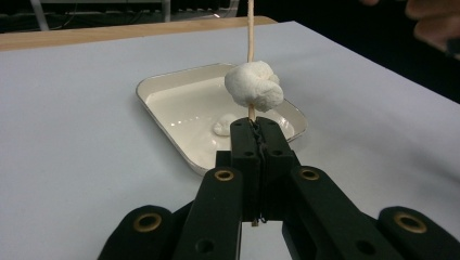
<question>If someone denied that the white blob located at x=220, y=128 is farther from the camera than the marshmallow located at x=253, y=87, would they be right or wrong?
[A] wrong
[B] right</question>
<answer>[A] wrong</answer>
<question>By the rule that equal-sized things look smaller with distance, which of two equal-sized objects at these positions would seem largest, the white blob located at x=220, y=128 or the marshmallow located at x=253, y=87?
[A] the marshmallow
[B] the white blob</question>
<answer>[A] the marshmallow</answer>
